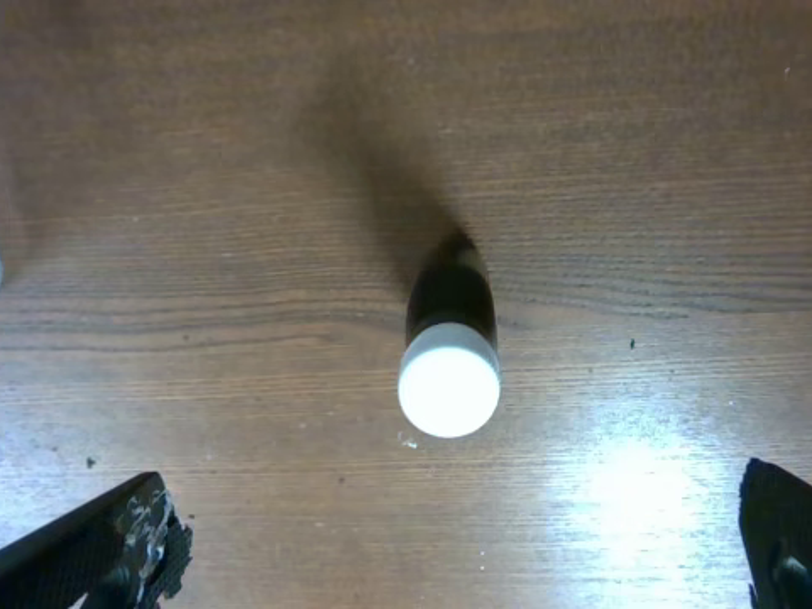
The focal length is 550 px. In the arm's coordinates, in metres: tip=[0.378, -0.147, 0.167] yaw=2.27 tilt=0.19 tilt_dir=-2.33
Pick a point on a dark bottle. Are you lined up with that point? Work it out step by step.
Dark bottle: at (450, 381)
Spot straight below the gripper: (438, 377)
Gap right in the picture: about 0.004 m
Gap up in the picture: about -0.002 m
Picture right, in the arm's axes = (cos(yaw), sin(yaw)) = (cos(2.27), sin(2.27)) = (-0.644, 0.765)
Picture up, in the arm's axes = (-sin(yaw), cos(yaw)) = (-0.765, -0.644)
Move = gap right * picture right + gap up * picture up = 0.004 * (-0.644, 0.765) + (-0.002) * (-0.765, -0.644) = (-0.001, 0.004) m
Goal = tip + move = (0.378, -0.147) + (-0.001, 0.004) = (0.377, -0.143) m
Length of the move = sqrt((-0.001)^2 + 0.004^2) = 0.004 m
Lined up (within 0.02 m)? 0.004 < 0.02, so yes
